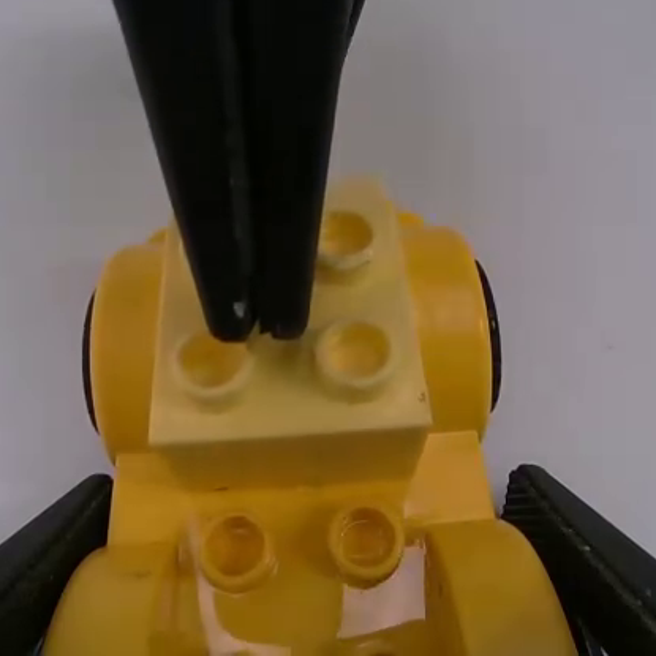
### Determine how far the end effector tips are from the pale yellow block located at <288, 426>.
1.1 in

